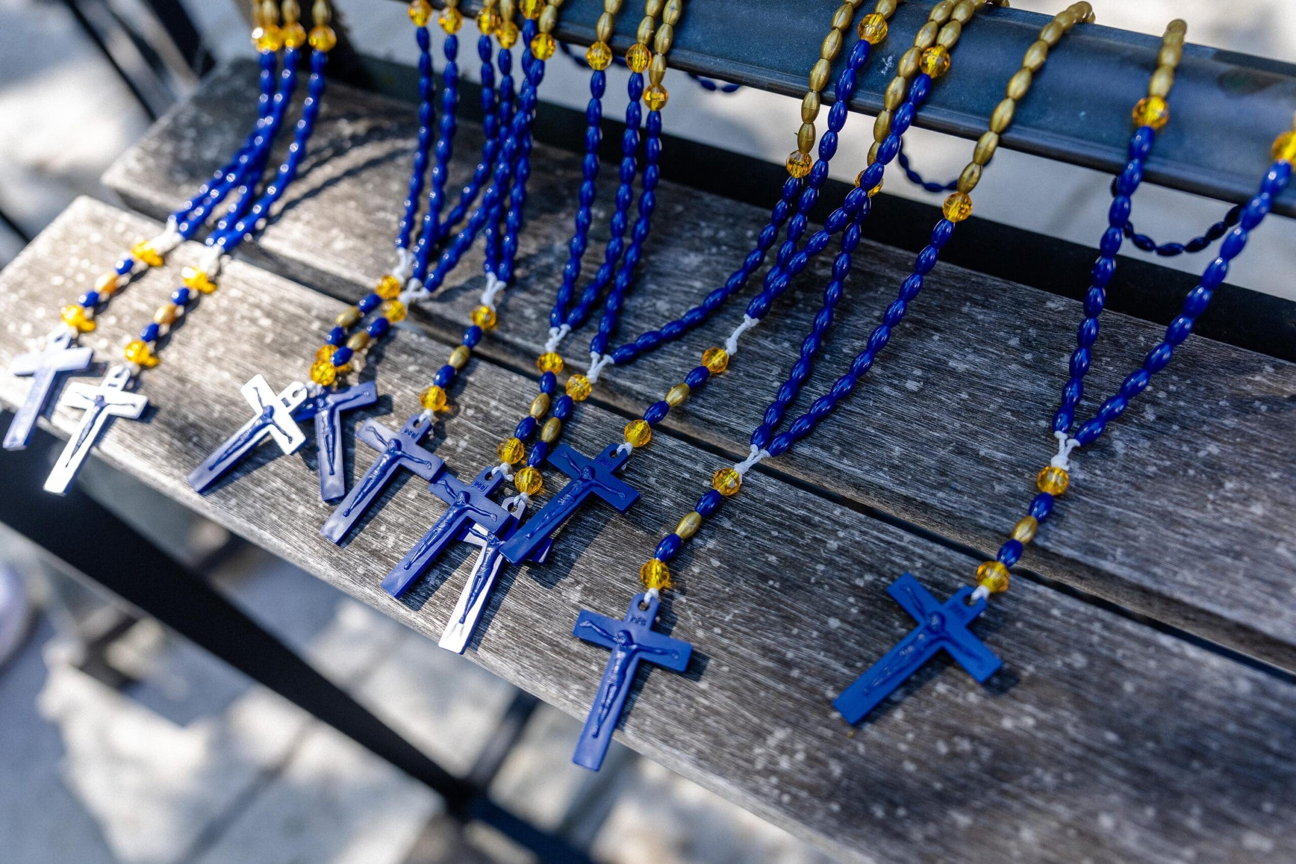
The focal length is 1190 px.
What's the z-distance of point (241,327) from the camera?
A: 61.0 centimetres
B: 116.5 centimetres
C: 32.0 centimetres
D: 222.5 centimetres
=> C: 32.0 centimetres
Quick one: how much further out is point (600,287) than point (1268,717)?
A: 3.0 centimetres
B: 4.8 centimetres
C: 7.5 centimetres
=> C: 7.5 centimetres
Taking 10 centimetres as the threshold, is the crucifix near (622,668) beyond it from the camera?
A: Yes
B: No
=> A: Yes
